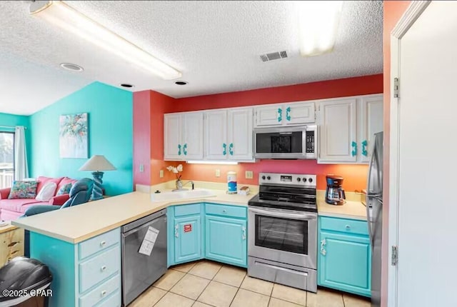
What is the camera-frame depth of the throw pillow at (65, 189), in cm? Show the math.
Edge pixels: (56, 194), (72, 183)
Physical span across the view ≈ 35.3 cm
Span in the image = √((72 − 56)² + (194 − 183)²) = 19 px
Focal length ≈ 200 px
Distance from the camera = focal length × physical span ÷ span in the image = 200 × 35.3 ÷ 19 = 371.6 cm
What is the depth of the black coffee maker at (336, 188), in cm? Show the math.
Edge pixels: (335, 175), (335, 205)
Physical span across the view ≈ 34.6 cm
Span in the image = 205 − 175 = 30 px
Distance from the camera = focal length × physical span ÷ span in the image = 200 × 34.6 ÷ 30 = 230.7 cm
